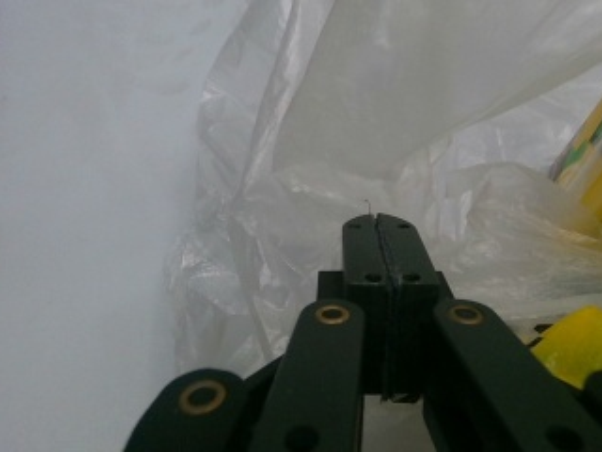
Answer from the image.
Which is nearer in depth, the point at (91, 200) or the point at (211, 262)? point at (211, 262)
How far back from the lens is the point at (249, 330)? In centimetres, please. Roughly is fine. 11
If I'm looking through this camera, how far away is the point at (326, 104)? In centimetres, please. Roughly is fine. 16
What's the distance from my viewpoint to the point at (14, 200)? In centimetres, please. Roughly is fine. 16
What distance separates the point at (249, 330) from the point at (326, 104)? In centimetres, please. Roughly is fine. 9
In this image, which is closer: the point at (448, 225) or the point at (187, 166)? point at (448, 225)
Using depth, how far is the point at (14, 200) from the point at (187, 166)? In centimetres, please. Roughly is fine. 7
